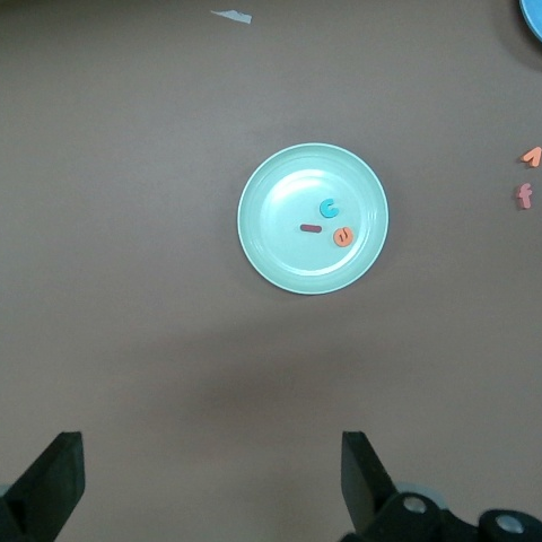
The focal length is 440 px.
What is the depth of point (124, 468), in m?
0.645
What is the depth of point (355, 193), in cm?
58.0
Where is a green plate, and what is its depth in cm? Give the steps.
Position in the image: (285, 194)
Endpoints: (312, 143), (312, 294)
Size in pixels = 294 − 143 = 151 px
True size ≈ 19.7 cm
Depth = focal length × true size ÷ size in pixels = 440 × 19.7 ÷ 151 = 57.4 cm
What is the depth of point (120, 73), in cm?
57.9
